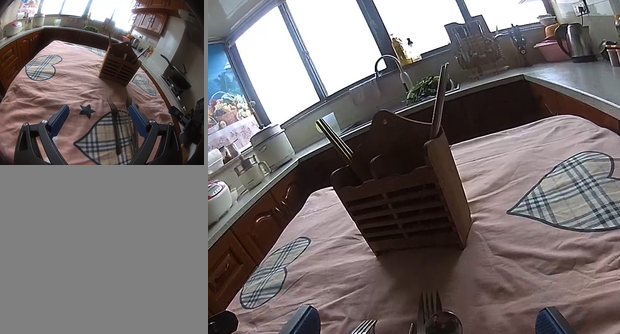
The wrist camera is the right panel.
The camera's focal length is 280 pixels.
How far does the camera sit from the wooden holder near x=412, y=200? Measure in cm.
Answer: about 32.6 cm
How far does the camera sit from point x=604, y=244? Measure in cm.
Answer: about 22.7 cm
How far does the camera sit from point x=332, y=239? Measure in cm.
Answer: about 49.8 cm
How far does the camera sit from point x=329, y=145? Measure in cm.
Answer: about 161.8 cm
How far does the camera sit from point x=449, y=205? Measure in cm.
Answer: about 31.4 cm
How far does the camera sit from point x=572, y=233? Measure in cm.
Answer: about 26.5 cm
